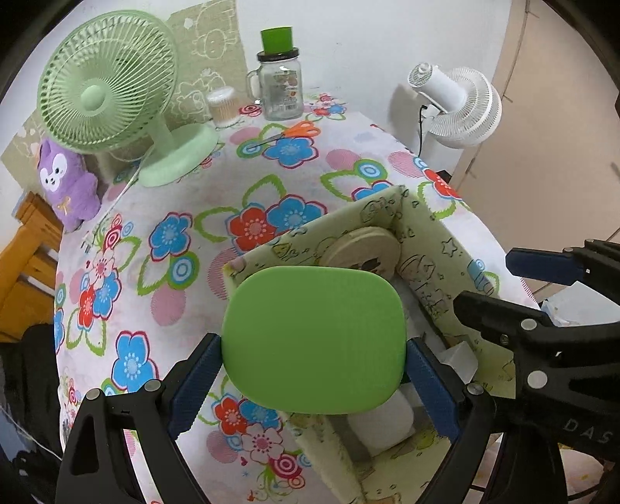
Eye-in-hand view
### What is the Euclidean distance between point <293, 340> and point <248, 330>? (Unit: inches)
0.9 in

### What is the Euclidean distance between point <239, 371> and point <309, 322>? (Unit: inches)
1.6 in

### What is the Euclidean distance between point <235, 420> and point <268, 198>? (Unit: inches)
10.4 in

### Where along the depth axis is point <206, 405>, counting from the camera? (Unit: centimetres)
19.5 cm

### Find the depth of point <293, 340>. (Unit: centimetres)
10.5 cm

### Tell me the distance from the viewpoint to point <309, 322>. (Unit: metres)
0.108 m

